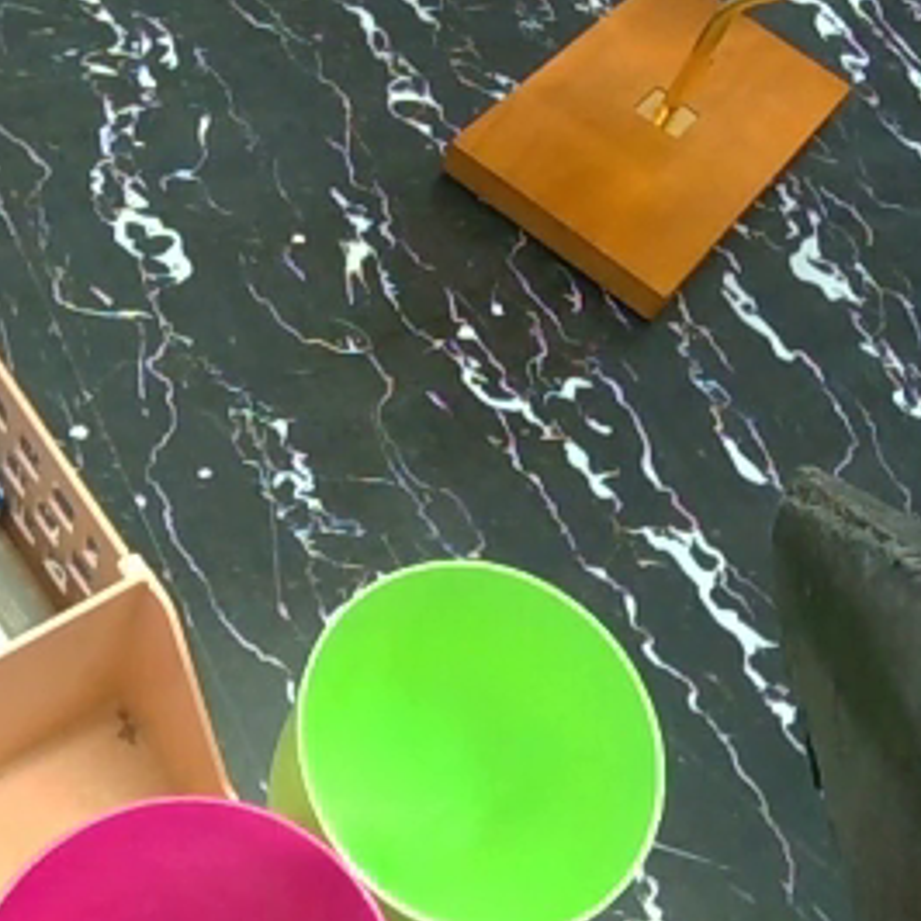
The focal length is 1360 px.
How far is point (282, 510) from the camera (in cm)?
50.5
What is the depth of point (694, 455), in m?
0.566
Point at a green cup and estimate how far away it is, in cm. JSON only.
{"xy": [469, 753], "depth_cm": 34.1}
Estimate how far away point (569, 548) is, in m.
0.524
